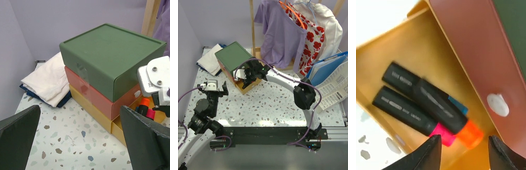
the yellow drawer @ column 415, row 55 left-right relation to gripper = left
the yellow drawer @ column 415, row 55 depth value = 0.229 meters
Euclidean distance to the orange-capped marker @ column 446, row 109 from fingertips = 0.085 meters
